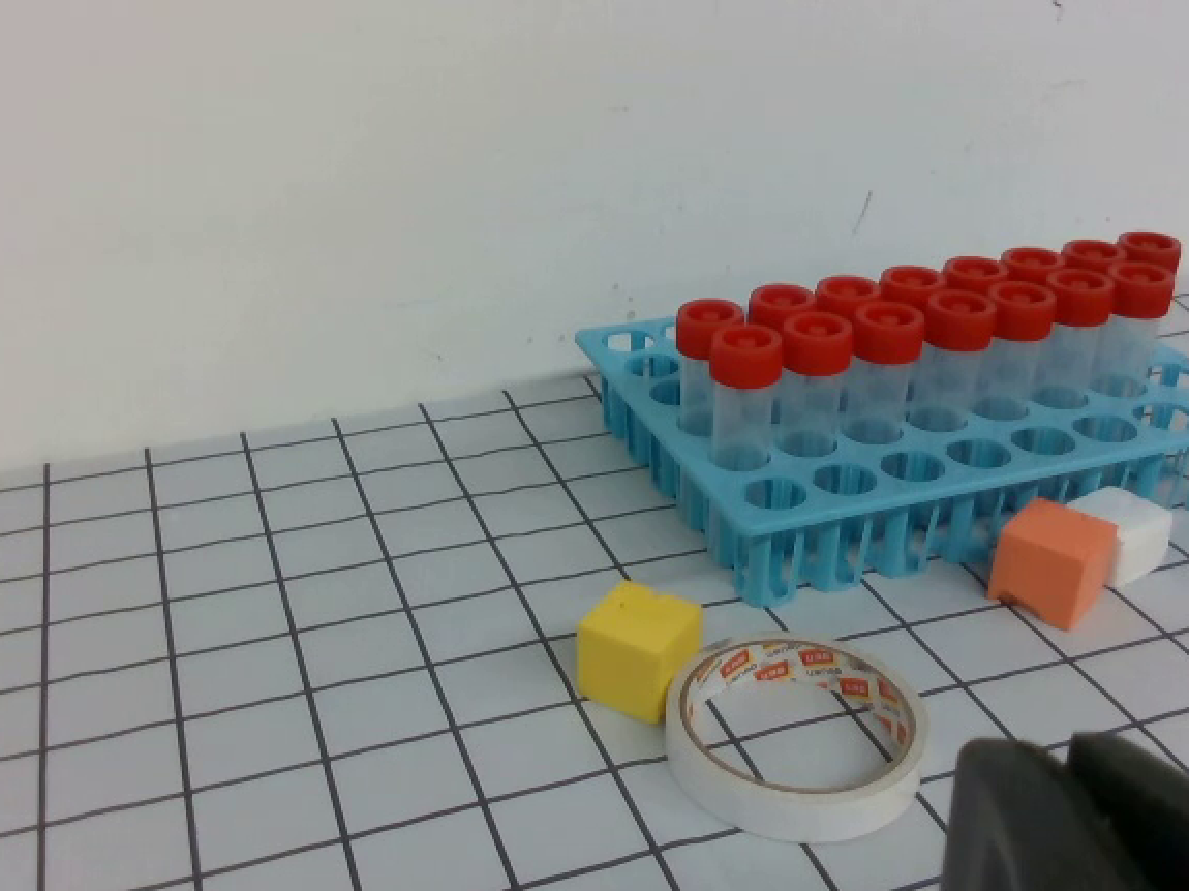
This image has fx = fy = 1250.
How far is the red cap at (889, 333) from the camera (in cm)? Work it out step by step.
True size ≈ 2.7 cm
Edge pixels: (855, 333), (923, 333)
Size in pixels = 923 - 855 = 68 px
Depth = focal length * true size / size in pixels = 1250 * 2.7 / 68 = 49.6 cm
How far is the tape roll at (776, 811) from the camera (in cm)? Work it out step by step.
True size ≈ 8.8 cm
Edge pixels: (666, 718), (921, 759)
Size in pixels = sqrt((921 - 666)^2 + (759 - 718)^2) = 258 px
Depth = focal length * true size / size in pixels = 1250 * 8.8 / 258 = 42.6 cm
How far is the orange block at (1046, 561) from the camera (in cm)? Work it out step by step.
True size ≈ 4.6 cm
Edge pixels: (1000, 545), (1105, 582)
Size in pixels = sqrt((1105 - 1000)^2 + (582 - 545)^2) = 111 px
Depth = focal length * true size / size in pixels = 1250 * 4.6 / 111 = 51.8 cm
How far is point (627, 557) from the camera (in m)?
0.566
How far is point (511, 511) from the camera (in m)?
0.599
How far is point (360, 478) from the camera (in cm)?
62.4
